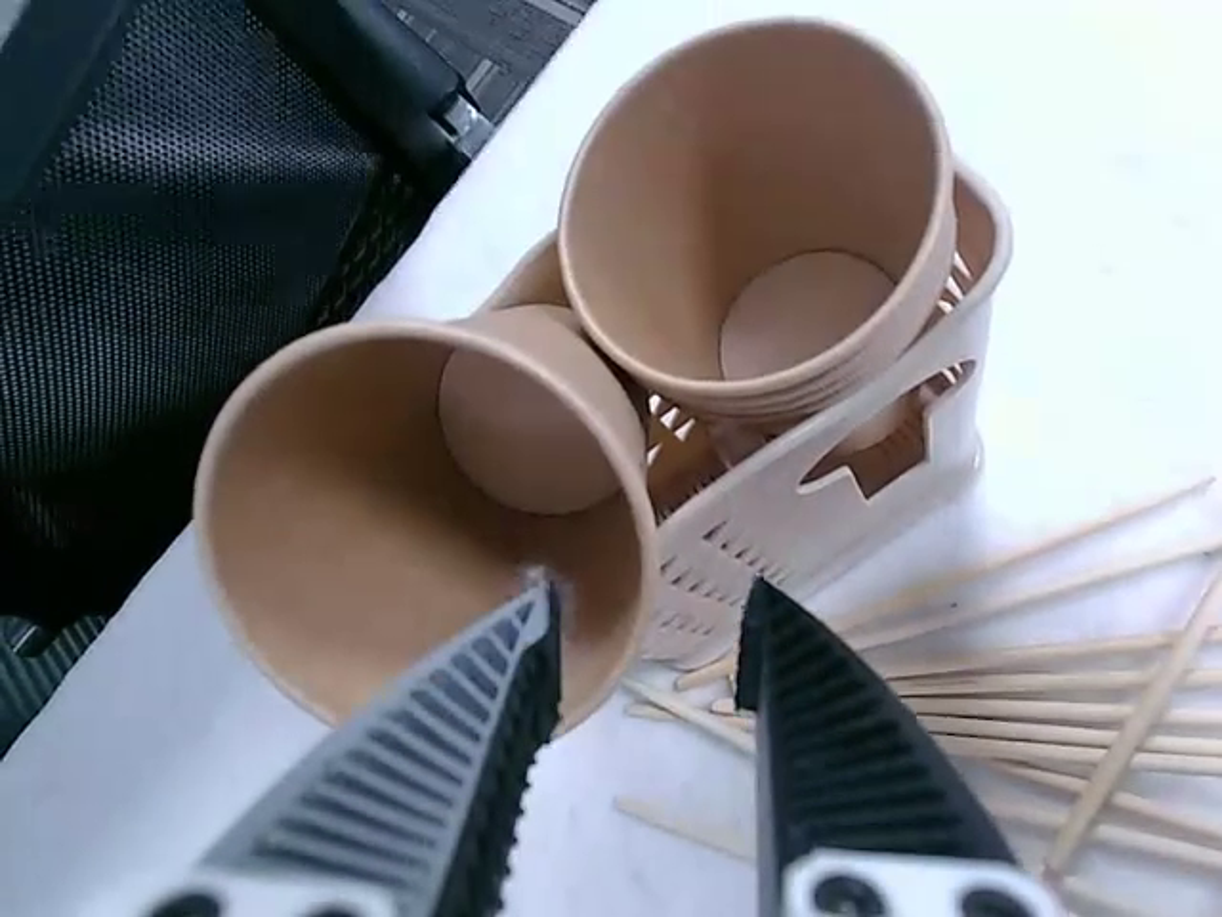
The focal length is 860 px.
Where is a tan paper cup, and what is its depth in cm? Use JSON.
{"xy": [757, 214], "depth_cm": 21.0}
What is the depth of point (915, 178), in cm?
16.9
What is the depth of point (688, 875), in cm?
30.7
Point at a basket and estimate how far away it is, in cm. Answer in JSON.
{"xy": [791, 514], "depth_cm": 22.3}
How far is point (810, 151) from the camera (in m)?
0.190
